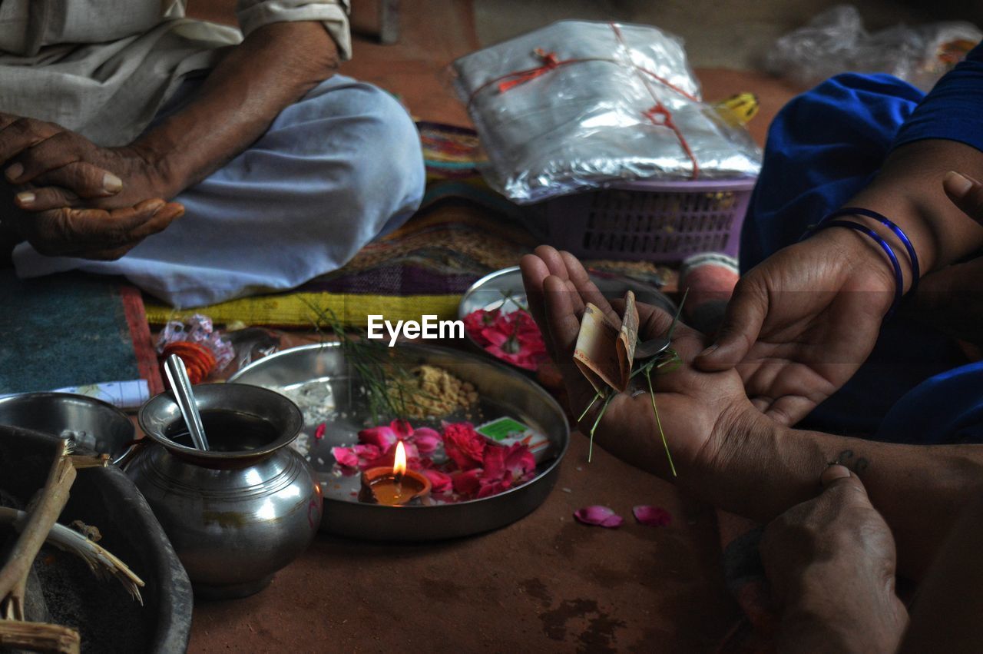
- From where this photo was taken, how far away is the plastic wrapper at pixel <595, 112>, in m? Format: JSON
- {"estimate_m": 1.70}
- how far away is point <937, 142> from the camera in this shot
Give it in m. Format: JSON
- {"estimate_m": 1.23}
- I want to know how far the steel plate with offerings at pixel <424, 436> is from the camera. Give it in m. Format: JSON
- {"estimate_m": 1.30}
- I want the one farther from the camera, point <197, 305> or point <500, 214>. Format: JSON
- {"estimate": "point <500, 214>"}
